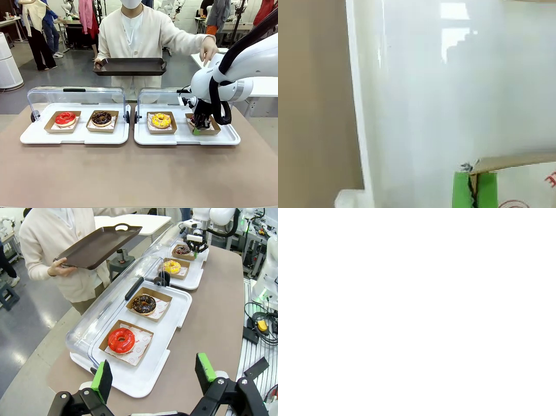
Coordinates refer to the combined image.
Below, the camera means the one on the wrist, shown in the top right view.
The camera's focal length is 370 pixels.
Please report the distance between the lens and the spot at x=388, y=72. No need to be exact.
About 17 cm
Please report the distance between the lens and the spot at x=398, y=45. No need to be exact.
About 17 cm
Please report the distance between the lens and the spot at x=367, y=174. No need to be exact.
About 17 cm
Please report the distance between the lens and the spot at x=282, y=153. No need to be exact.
About 21 cm
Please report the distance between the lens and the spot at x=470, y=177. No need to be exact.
About 14 cm
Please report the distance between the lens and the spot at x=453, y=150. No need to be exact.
About 18 cm
